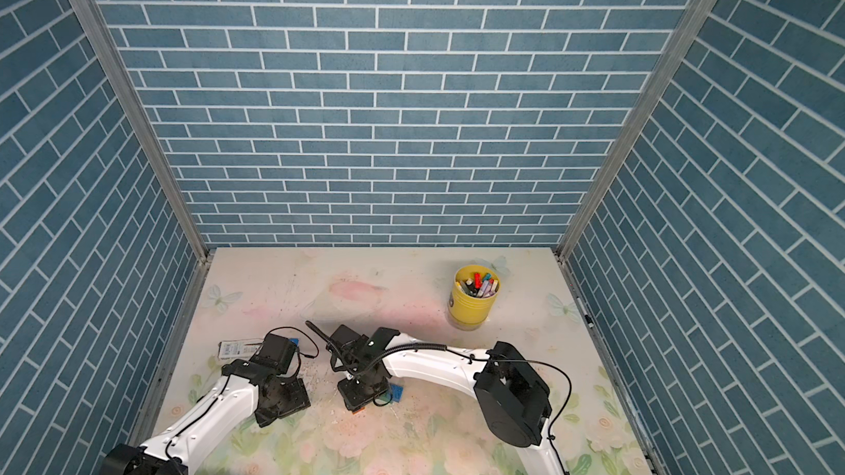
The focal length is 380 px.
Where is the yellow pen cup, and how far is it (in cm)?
(475, 288), 100.0 cm
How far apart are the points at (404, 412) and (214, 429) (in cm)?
50.1
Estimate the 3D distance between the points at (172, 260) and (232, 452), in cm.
57.9
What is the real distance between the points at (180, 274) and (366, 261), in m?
0.565
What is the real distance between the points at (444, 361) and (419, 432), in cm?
36.4
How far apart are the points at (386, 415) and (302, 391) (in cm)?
22.7
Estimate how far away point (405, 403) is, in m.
0.916
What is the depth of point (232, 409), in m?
0.545
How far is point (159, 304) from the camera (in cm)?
103.3
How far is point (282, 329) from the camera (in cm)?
74.0
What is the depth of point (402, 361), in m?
0.623
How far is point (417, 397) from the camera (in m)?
0.927
